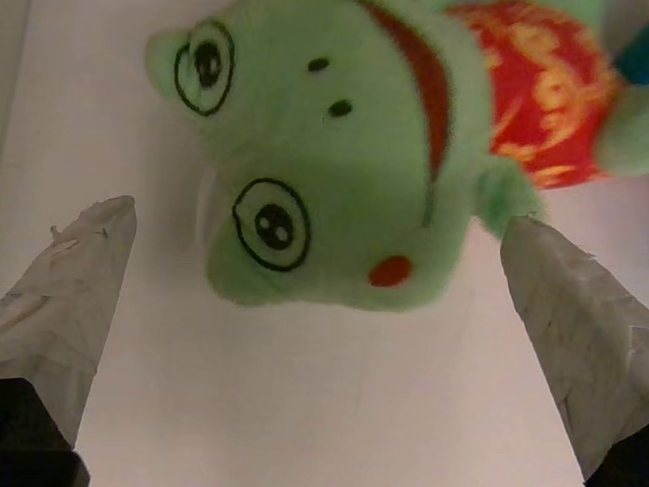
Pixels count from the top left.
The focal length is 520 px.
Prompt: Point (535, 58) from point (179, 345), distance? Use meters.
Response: 0.168 metres

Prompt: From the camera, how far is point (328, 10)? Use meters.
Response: 0.167 metres

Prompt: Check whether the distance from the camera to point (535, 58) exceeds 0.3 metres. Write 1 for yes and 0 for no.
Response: 0

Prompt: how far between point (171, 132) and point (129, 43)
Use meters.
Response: 0.049 metres

